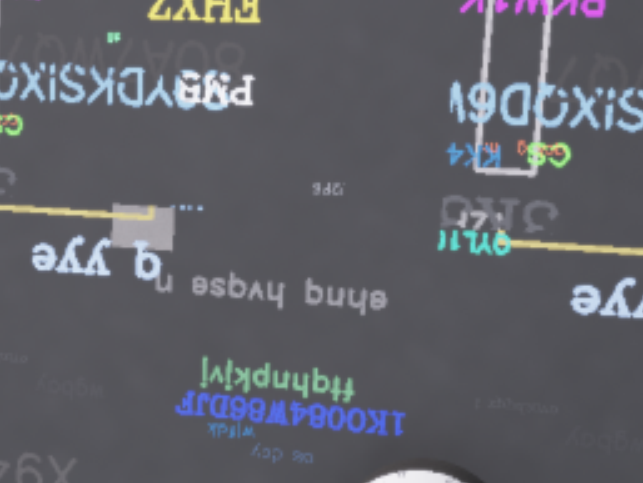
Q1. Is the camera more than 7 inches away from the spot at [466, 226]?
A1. Yes.

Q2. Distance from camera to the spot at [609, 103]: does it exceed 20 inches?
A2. No.

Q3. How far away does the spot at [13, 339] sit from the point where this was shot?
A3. The spot at [13, 339] sits about 11.7 inches away.

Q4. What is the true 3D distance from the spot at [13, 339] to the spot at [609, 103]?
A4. My estimate is 7.0 inches.

